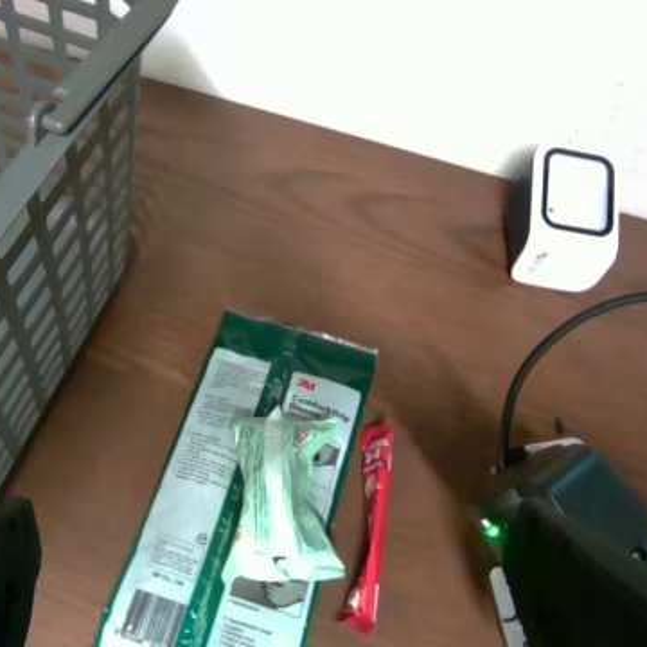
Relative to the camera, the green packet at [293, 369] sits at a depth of 0.495 m.
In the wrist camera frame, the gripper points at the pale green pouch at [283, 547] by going down.
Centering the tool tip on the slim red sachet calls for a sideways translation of 0.063 m right.
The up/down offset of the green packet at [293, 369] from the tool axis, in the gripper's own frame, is 0.180 m down.
